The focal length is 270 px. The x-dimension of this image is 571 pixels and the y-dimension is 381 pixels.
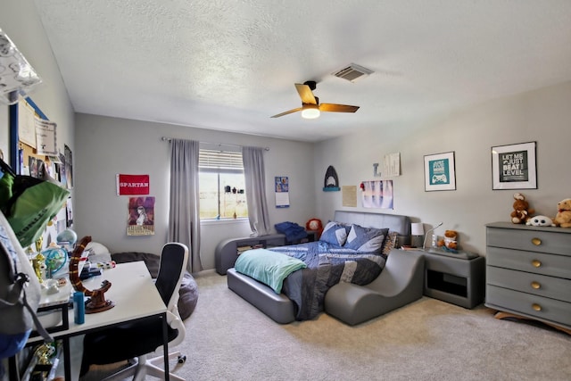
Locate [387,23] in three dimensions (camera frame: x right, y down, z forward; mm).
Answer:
(665, -1086, 1790)

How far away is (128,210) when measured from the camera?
3.97m

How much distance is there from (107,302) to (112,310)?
0.08 m

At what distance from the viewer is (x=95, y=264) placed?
229 cm

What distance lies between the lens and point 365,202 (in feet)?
15.6

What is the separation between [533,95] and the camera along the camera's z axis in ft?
9.73

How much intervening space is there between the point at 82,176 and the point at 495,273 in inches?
201

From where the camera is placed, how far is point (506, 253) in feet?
9.16

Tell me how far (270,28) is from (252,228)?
3607 mm

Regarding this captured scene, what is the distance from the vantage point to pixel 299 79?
266cm

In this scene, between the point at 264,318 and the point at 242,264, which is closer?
the point at 264,318

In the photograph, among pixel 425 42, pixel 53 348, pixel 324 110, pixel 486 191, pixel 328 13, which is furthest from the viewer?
pixel 486 191

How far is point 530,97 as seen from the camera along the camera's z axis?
2986mm

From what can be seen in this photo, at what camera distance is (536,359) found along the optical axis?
2176 millimetres

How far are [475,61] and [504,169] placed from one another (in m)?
1.54

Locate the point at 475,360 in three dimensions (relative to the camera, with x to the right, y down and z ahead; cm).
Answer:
(149, 134, 216)

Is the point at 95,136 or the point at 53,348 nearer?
the point at 53,348

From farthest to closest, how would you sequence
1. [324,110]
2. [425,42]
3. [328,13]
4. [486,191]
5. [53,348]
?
1. [486,191]
2. [324,110]
3. [425,42]
4. [328,13]
5. [53,348]

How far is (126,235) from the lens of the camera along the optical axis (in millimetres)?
3957

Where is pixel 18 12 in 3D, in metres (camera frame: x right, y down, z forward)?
(-1.27, -0.84, 1.30)

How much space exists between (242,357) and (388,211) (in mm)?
3125

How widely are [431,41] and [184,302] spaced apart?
324 cm

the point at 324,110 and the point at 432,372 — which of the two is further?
the point at 324,110
